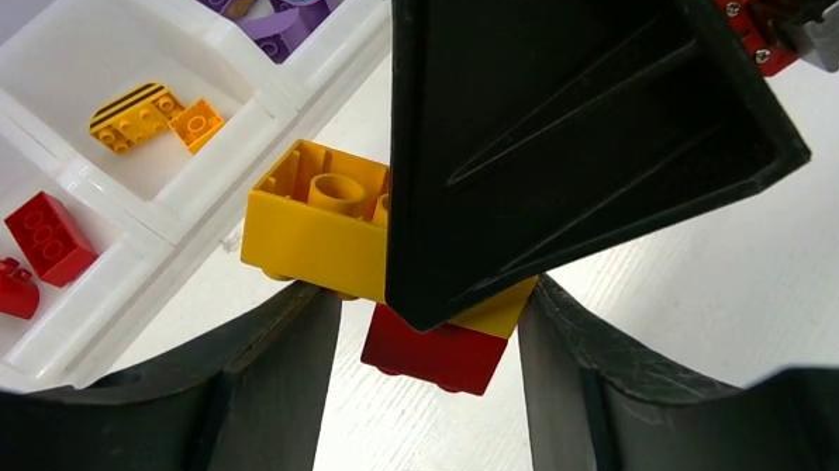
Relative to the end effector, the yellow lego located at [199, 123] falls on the left.
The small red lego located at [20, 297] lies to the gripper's left.
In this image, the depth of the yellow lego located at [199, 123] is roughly 390 millimetres.
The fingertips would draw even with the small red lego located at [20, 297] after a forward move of 102 millimetres.
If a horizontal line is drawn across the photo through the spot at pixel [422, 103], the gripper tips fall below it.
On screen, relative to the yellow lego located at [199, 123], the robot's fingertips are lower.
